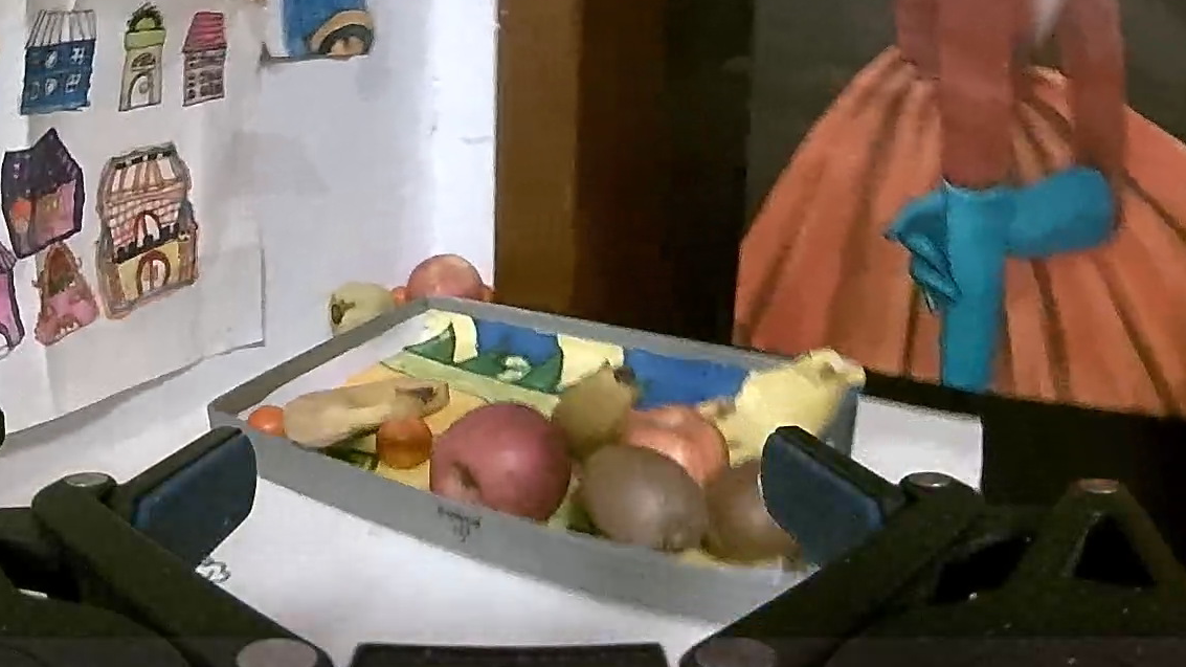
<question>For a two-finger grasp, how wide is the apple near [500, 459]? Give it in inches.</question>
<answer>3 in</answer>
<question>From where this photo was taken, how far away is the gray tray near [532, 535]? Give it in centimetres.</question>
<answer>35 cm</answer>
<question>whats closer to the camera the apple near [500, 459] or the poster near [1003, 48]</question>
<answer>the apple</answer>
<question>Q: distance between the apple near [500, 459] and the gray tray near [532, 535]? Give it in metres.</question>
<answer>0.04 m</answer>
